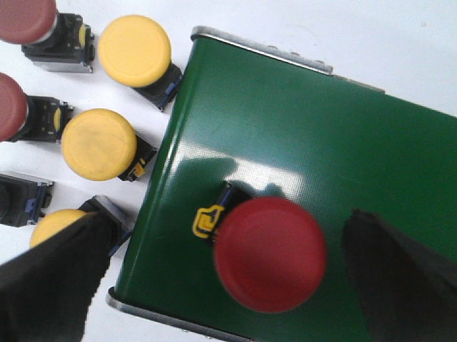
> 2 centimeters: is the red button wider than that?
Yes.
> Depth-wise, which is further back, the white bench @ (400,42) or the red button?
The white bench.
